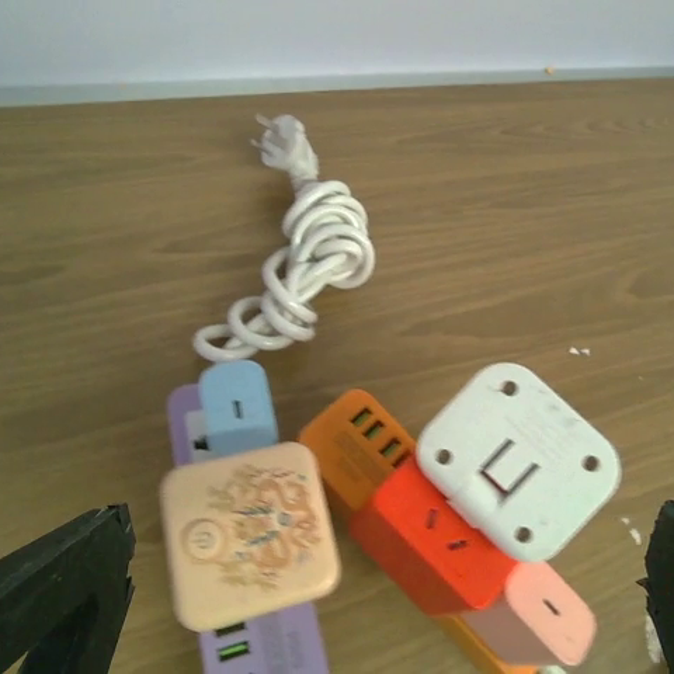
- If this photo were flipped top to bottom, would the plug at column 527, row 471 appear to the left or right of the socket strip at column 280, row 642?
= right
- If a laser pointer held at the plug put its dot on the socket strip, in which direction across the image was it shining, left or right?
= left
